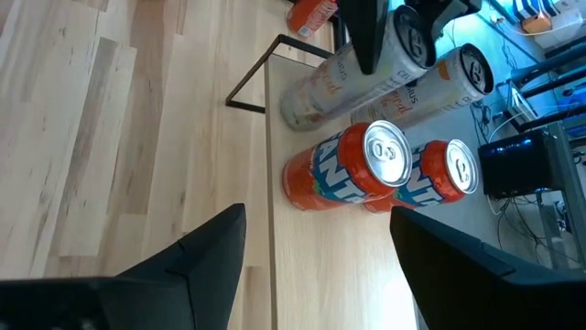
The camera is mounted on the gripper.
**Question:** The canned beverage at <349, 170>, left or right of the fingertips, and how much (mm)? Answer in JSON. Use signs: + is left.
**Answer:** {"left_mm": -28}

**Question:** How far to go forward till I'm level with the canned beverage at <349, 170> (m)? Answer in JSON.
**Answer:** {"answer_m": 0.114}

